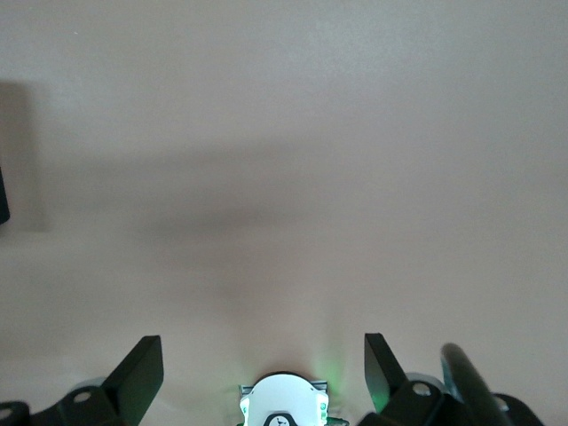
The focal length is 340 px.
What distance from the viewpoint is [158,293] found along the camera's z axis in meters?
0.656

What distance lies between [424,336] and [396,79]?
48.4 cm

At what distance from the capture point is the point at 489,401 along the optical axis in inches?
3.80

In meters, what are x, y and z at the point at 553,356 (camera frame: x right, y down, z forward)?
(0.532, 0.283, 0.678)

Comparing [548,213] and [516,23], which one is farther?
[548,213]

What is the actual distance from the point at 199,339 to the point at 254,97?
0.478m

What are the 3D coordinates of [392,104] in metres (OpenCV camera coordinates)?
(0.166, -0.172, 0.535)

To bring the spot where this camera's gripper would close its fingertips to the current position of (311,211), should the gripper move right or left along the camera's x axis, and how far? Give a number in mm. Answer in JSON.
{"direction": "right", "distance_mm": 55}

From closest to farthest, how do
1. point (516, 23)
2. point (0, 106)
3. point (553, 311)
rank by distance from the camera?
point (516, 23) < point (0, 106) < point (553, 311)

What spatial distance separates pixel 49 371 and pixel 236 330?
42.4 centimetres

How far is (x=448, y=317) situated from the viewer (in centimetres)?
65.7

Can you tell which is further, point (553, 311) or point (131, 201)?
point (553, 311)

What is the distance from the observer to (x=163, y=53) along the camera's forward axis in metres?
0.520

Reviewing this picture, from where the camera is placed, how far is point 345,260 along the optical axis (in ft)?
2.045

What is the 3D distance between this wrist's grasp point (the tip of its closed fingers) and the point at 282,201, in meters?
0.434

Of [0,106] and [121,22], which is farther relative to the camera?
[0,106]

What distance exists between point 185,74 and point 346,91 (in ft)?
0.820

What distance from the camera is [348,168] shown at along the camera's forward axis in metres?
0.569

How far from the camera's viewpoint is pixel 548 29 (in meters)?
0.495

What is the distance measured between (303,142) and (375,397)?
46.7 centimetres

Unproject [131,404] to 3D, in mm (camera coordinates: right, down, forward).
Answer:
(-54, 67, 120)

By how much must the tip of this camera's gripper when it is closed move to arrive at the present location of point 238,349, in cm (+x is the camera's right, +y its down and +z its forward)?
(-8.6, 21.4, 53.1)

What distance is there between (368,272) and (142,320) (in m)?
0.452

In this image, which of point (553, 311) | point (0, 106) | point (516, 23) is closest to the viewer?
point (516, 23)

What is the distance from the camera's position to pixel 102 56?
523 mm

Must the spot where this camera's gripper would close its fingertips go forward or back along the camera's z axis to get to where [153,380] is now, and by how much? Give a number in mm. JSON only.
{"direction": "back", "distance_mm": 25}

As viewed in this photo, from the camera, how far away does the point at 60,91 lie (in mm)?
541
